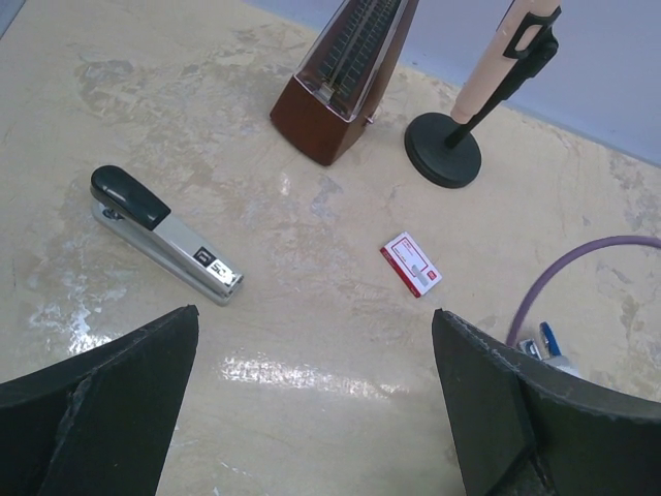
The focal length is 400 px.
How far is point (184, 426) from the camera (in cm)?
32.3
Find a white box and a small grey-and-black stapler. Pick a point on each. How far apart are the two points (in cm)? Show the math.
White box: pixel (403, 252), depth ~ 45.2 cm
Small grey-and-black stapler: pixel (125, 207), depth ~ 31.6 cm
Difference across the image ~ 24.4 cm
Depth difference = 45.2 - 31.6 = 13.6 cm
Total distance = sqrt(difference across the image**2 + depth difference**2) = sqrt(24.4**2 + 13.6**2) = 27.9 cm
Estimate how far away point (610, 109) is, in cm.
67.8
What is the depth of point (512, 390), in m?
0.083
